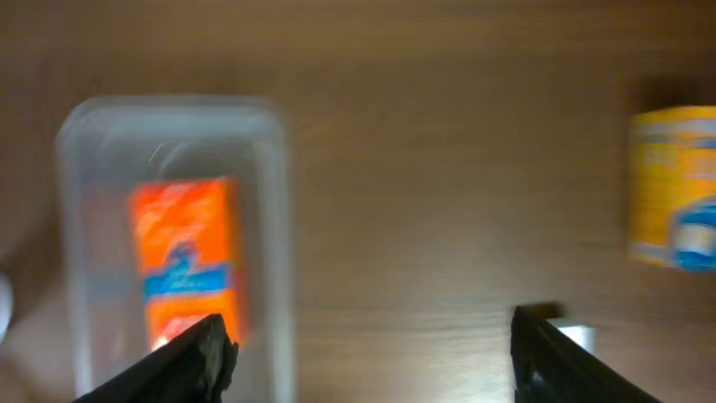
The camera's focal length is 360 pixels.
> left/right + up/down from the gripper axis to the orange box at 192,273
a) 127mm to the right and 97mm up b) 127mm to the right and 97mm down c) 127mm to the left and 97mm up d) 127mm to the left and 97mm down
d) 127mm to the left and 97mm down
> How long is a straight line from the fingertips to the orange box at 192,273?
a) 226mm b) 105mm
a) 226mm
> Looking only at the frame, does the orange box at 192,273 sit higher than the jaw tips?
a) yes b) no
a) yes
